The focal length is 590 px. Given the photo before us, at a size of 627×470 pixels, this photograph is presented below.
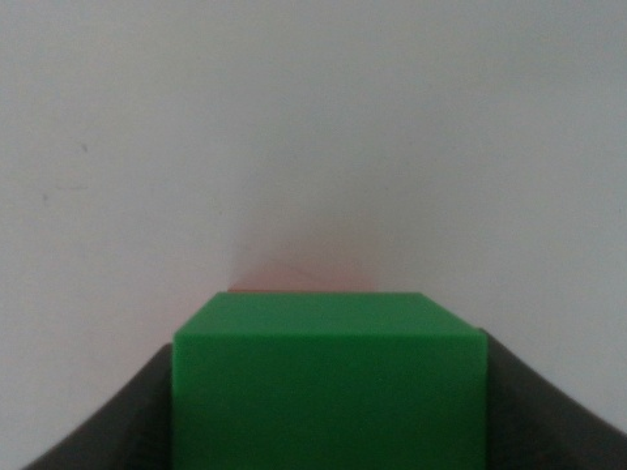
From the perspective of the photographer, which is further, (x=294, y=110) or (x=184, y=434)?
(x=294, y=110)

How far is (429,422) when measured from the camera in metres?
0.106

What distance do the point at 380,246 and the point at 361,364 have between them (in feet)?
0.291

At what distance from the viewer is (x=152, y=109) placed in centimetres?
18.7

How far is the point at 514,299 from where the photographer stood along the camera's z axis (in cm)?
19.4

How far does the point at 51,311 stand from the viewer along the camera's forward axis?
18.6cm

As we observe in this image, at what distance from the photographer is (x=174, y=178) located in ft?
0.615

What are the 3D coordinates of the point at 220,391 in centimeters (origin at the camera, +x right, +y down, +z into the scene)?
(-1.7, 2.8, 10.5)

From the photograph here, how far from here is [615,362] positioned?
0.643 ft

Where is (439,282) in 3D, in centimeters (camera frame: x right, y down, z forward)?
(4.1, 1.6, 19.3)

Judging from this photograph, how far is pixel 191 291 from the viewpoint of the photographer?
189mm

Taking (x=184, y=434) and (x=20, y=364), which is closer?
(x=184, y=434)

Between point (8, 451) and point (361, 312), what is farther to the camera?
point (8, 451)

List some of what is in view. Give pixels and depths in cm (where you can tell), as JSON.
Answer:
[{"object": "green cube", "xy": [331, 379], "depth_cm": 10.6}, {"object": "red cube", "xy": [256, 290]}]

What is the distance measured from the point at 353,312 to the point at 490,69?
9.8cm

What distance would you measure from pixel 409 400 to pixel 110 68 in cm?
14.0

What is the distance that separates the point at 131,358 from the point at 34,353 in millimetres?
30

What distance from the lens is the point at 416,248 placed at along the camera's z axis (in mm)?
192
